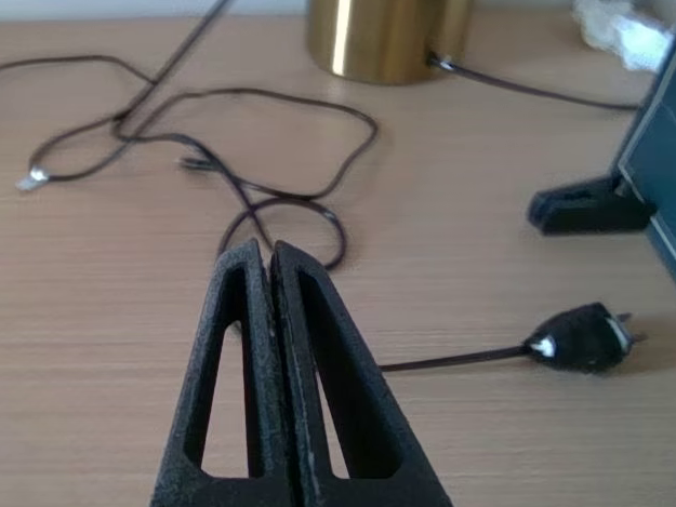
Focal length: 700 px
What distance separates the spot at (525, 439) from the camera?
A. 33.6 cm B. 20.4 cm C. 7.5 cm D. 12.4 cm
A

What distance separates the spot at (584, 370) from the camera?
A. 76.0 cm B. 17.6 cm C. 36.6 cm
C

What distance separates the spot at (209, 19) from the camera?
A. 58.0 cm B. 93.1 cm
A

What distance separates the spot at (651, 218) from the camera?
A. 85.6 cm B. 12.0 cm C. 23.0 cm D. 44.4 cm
D

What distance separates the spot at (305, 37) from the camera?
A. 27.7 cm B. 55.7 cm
B

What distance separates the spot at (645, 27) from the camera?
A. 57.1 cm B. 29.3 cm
A

